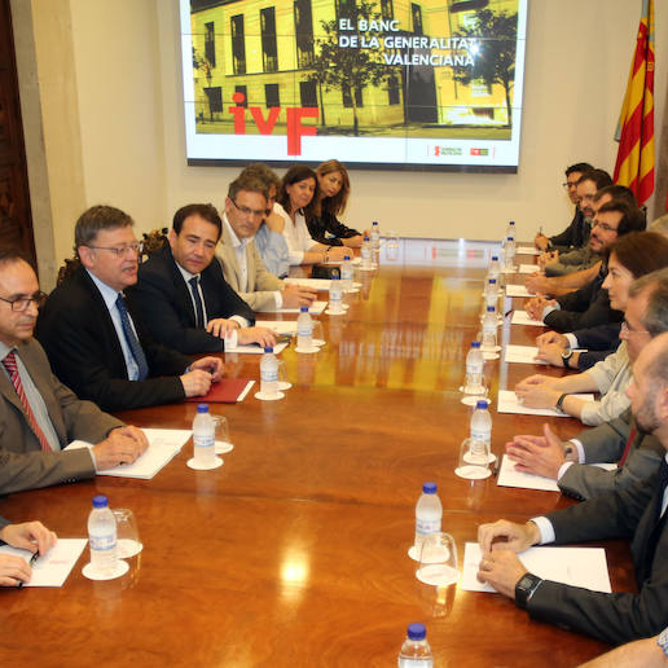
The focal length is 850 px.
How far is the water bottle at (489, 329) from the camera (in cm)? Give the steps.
Edge pixels: (489, 305), (490, 352)
True span ≈ 21.6 cm
Apparent span = sqrt((490 - 489)^2 + (352 - 305)^2) = 47 px
Distance from the camera = focal length * true span / apparent span = 850 * 21.6 / 47 = 390.6 cm
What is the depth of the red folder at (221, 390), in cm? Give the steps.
Edge pixels: (187, 400), (255, 382)
True span ≈ 27.3 cm
Apparent span = sqrt((255 - 187)^2 + (400 - 382)^2) = 70 px
Distance from the camera = focal length * true span / apparent span = 850 * 27.3 / 70 = 331.5 cm
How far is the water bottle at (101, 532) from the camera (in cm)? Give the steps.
Edge pixels: (102, 494), (101, 580)
True span ≈ 20.9 cm
Apparent span = sqrt((102 - 101)^2 + (580 - 494)^2) = 86 px
Distance from the camera = focal length * true span / apparent span = 850 * 20.9 / 86 = 206.6 cm
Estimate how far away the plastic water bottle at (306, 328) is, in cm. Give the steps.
Edge pixels: (305, 307), (305, 353)
True span ≈ 20.8 cm
Apparent span = 353 - 307 = 46 px
Distance from the camera = focal length * true span / apparent span = 850 * 20.8 / 46 = 384.3 cm
